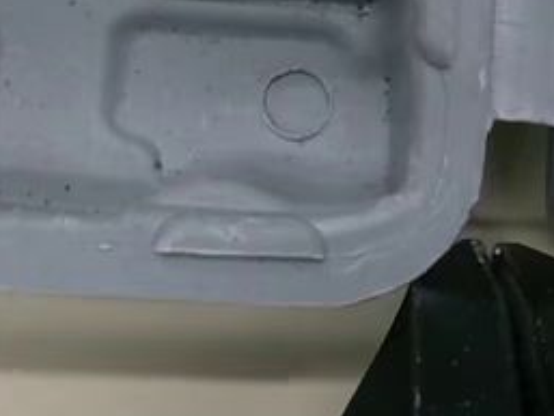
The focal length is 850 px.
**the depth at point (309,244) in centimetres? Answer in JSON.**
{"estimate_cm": 8.3}

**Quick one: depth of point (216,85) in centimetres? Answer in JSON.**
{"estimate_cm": 10.2}

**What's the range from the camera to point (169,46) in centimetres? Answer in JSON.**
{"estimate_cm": 10.3}

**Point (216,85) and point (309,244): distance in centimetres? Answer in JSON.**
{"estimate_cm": 2.8}

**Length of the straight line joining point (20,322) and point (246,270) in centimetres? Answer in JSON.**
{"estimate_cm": 3.3}

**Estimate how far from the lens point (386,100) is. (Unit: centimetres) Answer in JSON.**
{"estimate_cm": 9.7}

